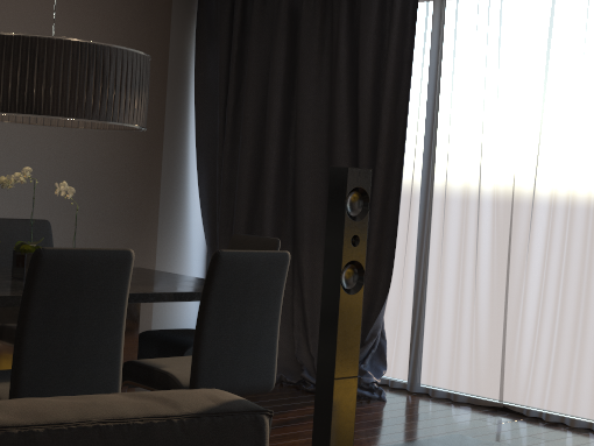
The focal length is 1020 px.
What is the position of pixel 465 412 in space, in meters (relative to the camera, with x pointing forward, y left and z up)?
(5.83, -0.96, -1.09)

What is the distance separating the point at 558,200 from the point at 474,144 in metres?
0.65

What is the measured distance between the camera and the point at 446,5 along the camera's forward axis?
6.20 m

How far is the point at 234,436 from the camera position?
2458 millimetres

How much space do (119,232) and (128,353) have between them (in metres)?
2.66

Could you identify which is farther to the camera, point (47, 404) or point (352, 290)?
point (352, 290)

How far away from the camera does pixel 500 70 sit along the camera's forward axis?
591cm

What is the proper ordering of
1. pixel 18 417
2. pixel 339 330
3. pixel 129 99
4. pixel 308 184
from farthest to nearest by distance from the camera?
pixel 308 184 → pixel 129 99 → pixel 339 330 → pixel 18 417

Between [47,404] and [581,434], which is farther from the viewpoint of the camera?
[581,434]

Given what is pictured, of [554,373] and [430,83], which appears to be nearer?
[554,373]

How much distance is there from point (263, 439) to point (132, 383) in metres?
1.65

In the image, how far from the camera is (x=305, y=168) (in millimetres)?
6693

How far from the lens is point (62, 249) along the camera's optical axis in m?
3.31

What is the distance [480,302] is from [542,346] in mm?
458

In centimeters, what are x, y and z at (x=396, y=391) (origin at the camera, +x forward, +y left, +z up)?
(634, -62, -105)

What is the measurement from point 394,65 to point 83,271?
332cm

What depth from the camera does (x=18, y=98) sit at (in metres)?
3.91

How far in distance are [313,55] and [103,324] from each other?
11.8 ft

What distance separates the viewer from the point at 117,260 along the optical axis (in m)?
3.44

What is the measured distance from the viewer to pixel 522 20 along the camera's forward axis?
5.85 m

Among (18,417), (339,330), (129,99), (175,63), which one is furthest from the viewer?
(175,63)

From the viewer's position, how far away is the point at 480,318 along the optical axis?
597 cm

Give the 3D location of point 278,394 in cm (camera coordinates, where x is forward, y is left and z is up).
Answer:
(606, 10, -101)
